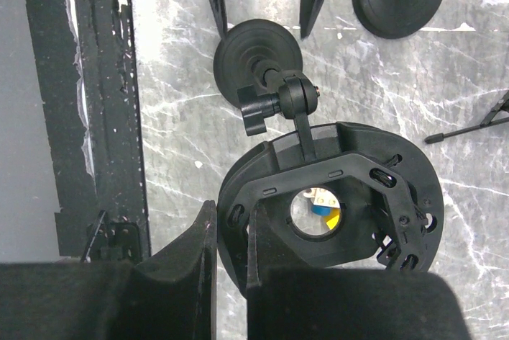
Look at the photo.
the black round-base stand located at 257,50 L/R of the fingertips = Right.
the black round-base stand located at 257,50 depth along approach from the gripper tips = 0.270 metres.
